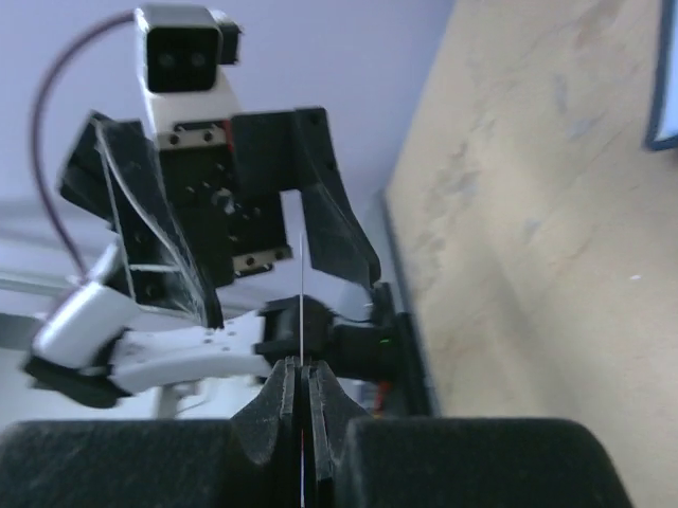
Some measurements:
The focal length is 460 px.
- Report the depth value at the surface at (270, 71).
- Around 62.0 cm.
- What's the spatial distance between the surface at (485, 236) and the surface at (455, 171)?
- roughly 11.2 cm
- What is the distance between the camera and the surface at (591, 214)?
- 28.4 cm.
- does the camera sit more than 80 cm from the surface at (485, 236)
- No.
